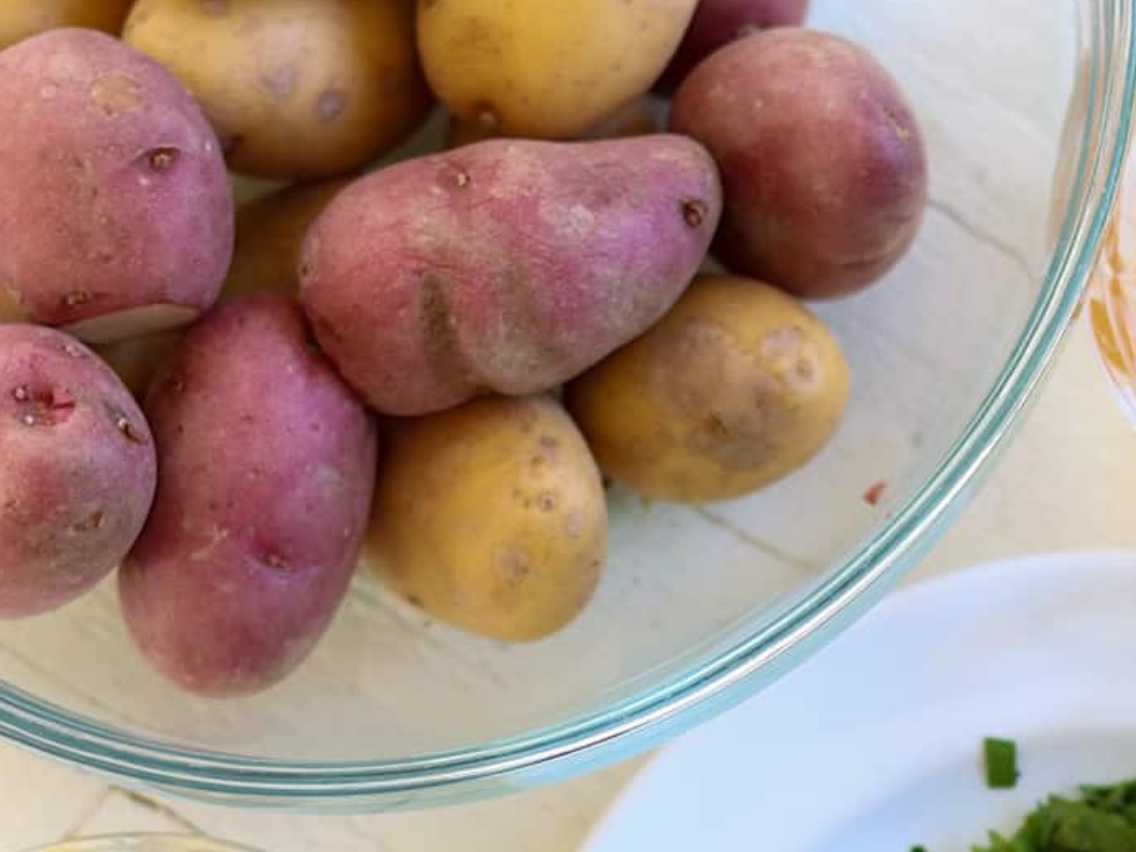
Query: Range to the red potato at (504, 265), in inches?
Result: I'd say 17.2 in.
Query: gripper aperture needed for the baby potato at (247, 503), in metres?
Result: That'd be about 0.028 m.
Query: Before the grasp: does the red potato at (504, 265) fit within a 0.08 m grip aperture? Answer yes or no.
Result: yes
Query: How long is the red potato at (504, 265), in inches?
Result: Around 2.2 in, longest side.
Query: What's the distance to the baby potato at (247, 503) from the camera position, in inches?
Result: 17.4 in.
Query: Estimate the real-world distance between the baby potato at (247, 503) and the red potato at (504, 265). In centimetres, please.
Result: That's roughly 4.6 cm.
